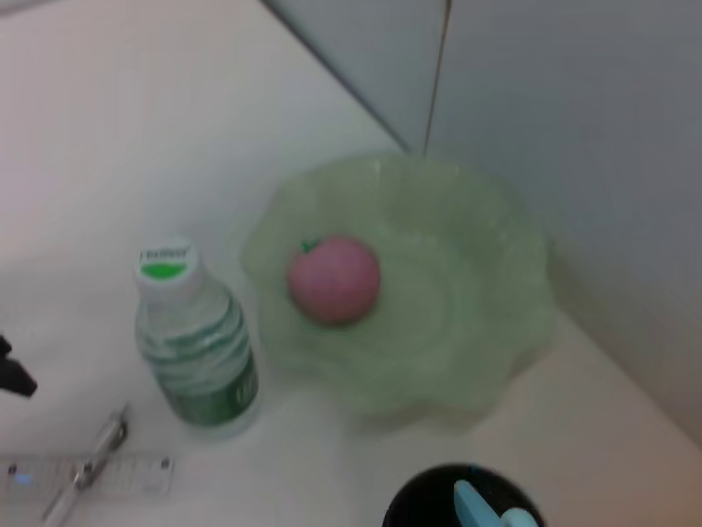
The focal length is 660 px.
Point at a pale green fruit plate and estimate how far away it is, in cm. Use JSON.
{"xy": [464, 306], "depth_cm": 50.1}
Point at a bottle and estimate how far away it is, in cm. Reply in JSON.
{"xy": [193, 345], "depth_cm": 34.8}
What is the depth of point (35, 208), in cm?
54.9
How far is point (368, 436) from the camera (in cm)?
44.8
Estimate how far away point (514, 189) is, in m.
0.485
